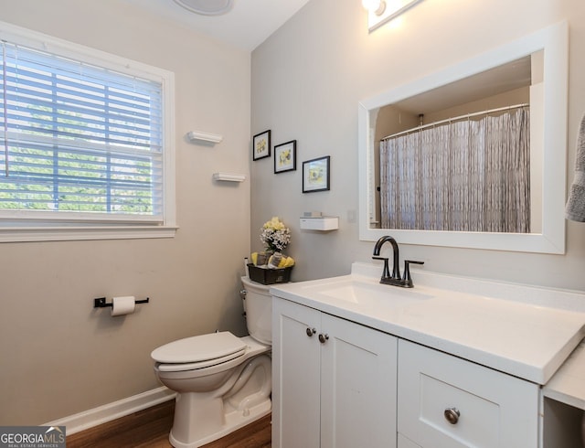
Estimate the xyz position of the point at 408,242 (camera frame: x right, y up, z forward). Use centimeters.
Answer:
(53, -9, 143)

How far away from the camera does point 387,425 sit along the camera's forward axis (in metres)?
0.89

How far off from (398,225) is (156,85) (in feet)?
5.83

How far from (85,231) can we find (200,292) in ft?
2.70

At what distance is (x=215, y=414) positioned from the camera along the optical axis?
1701 millimetres

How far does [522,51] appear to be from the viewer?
1.07 metres

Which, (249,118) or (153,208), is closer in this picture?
(153,208)

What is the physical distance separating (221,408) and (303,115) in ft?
5.93

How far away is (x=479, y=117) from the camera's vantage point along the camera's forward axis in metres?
1.20

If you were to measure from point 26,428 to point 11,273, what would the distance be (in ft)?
2.66

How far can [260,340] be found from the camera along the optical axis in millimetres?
1921

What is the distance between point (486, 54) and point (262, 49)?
1.68m

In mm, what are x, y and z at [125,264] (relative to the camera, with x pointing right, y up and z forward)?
(-1048, -255, 1937)

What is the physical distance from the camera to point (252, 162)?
8.08 feet

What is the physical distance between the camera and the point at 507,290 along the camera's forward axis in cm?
111

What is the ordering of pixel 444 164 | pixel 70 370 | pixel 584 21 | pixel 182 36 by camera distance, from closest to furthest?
pixel 584 21 → pixel 444 164 → pixel 70 370 → pixel 182 36

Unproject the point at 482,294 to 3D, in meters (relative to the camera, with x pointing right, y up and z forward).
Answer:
(0.72, -0.27, 1.17)

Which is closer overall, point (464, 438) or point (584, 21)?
point (464, 438)

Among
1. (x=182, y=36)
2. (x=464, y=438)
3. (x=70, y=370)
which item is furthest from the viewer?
(x=182, y=36)

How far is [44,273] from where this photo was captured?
1693 mm

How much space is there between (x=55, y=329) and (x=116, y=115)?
4.25 feet

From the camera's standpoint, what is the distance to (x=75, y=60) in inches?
69.3
